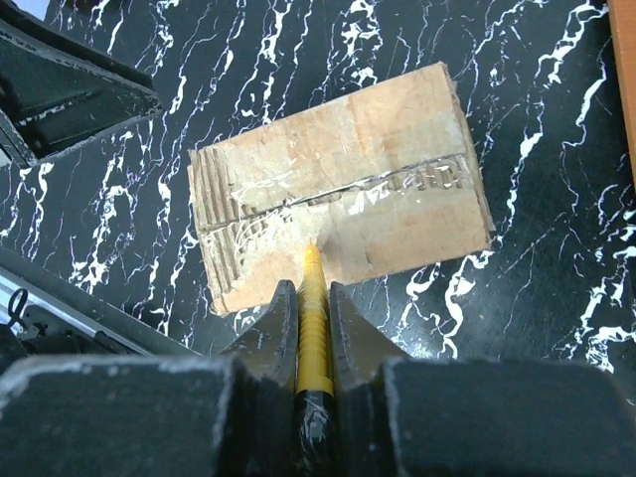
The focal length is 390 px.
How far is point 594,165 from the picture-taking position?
1.217 feet

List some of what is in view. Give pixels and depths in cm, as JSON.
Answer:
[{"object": "yellow cutter", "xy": [314, 328], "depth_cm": 11.5}]

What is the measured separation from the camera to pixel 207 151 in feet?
0.808

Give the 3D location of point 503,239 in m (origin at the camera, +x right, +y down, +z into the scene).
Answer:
(0.184, -0.003, 0.392)

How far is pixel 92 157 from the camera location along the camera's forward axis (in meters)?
0.555

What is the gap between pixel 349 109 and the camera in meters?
0.220

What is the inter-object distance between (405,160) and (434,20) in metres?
0.302

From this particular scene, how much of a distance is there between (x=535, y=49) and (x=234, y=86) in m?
0.343

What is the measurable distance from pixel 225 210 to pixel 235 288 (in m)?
0.049

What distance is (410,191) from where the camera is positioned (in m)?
0.207

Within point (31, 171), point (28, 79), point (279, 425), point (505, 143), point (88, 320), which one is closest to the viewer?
point (279, 425)

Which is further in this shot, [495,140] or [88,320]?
[88,320]

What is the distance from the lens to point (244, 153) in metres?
0.238

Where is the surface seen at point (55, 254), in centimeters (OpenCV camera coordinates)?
(-39.3, 1.8, 56.8)

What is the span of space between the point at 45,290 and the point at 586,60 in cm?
74.8

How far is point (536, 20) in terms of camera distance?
39.2cm

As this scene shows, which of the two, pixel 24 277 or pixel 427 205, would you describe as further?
pixel 24 277

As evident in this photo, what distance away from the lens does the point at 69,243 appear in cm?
56.1
